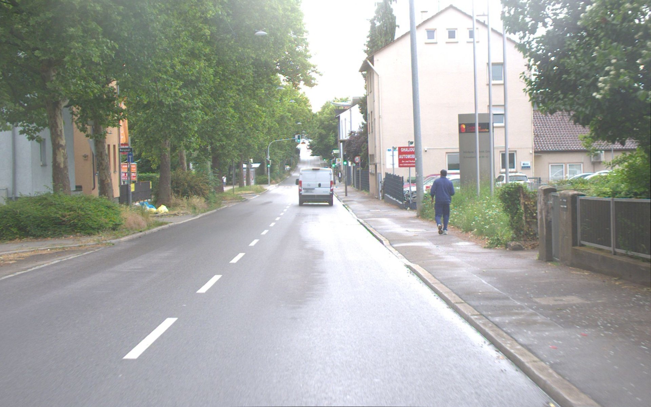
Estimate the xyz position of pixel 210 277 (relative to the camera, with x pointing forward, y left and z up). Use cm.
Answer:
(1843, 179, -123)

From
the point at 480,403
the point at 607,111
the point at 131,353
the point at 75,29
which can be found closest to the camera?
the point at 480,403

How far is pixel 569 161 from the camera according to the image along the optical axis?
79.4 metres

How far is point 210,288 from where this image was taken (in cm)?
1639

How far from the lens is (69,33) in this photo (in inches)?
1123

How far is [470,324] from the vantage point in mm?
12687

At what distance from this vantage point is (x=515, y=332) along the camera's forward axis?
11264 mm

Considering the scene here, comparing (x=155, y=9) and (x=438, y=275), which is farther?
(x=155, y=9)

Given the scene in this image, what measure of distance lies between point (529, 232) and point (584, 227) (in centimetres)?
625

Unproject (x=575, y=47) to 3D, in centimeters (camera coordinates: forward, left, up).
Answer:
(1528, -331, 198)

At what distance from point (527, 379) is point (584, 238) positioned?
32.9ft

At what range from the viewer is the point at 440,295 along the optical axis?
15462 mm

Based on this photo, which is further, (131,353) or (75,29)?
(75,29)

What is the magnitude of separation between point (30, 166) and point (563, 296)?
3744cm

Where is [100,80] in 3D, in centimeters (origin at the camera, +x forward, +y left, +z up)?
(3205, 616, 325)

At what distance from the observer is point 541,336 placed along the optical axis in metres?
10.9

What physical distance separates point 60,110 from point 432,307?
1925 cm

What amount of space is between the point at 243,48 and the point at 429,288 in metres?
42.2

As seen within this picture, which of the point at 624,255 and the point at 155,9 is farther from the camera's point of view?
the point at 155,9

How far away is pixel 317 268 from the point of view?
2031cm

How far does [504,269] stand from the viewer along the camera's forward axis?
19.1 metres

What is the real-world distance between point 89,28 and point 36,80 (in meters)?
9.00

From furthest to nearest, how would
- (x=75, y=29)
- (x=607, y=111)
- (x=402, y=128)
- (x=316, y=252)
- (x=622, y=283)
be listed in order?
(x=402, y=128) > (x=75, y=29) > (x=316, y=252) > (x=622, y=283) > (x=607, y=111)
